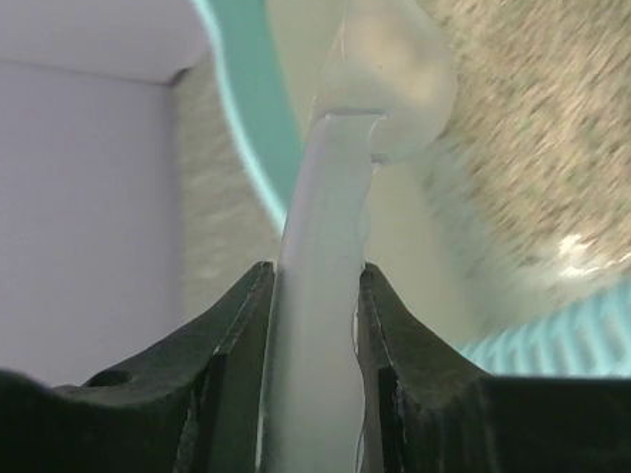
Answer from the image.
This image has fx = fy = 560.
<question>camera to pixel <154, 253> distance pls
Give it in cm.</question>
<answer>89.9 cm, roughly.</answer>
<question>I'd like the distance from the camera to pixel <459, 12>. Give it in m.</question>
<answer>About 0.399 m.</answer>
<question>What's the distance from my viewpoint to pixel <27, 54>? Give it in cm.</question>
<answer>The depth is 80.3 cm.</answer>
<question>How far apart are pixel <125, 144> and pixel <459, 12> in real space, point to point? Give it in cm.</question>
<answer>My estimate is 64.6 cm.</answer>
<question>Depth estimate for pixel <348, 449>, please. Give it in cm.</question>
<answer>11.5 cm from the camera.</answer>
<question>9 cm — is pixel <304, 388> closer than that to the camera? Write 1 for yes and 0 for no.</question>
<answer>0</answer>
